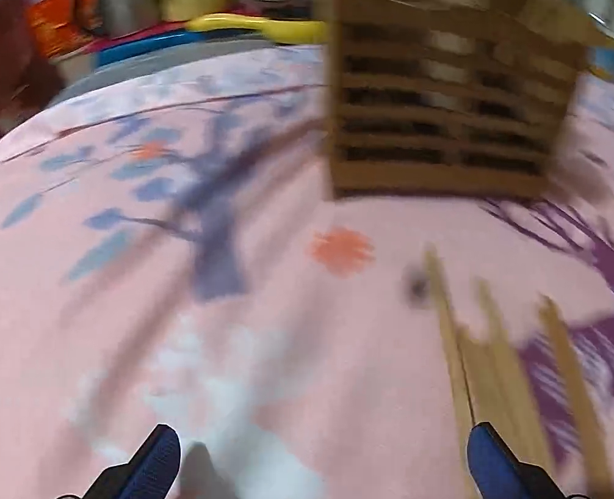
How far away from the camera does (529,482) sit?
0.065 m

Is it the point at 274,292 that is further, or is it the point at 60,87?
the point at 60,87

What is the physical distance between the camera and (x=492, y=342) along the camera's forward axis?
0.144 metres

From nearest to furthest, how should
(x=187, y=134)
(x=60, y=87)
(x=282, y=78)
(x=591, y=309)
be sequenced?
(x=591, y=309) < (x=187, y=134) < (x=282, y=78) < (x=60, y=87)

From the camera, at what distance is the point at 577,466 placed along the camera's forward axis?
103 millimetres

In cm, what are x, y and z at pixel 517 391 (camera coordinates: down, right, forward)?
(5.4, 8.6, 12.6)

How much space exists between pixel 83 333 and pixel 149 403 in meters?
0.053

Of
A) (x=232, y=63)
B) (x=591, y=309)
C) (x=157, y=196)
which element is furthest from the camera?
(x=232, y=63)

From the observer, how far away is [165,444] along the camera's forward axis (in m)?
0.094

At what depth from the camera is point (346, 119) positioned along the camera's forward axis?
18.4 cm

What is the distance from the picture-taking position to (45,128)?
0.336 meters

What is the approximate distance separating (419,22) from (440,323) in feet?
0.457

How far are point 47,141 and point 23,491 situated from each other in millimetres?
346

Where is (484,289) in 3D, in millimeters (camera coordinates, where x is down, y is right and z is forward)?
(17, 86, 167)

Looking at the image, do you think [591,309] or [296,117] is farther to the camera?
[296,117]

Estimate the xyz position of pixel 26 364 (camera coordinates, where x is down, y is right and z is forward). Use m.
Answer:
(0.047, -0.136, 0.137)

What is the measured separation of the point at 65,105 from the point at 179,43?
346 millimetres

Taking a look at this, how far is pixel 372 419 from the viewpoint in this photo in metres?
0.124

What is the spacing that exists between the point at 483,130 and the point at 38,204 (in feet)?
0.988

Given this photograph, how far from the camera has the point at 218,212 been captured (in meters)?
0.202

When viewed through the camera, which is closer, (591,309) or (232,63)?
(591,309)

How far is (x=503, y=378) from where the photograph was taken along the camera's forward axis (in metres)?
0.131

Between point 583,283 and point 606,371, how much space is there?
5.6 centimetres
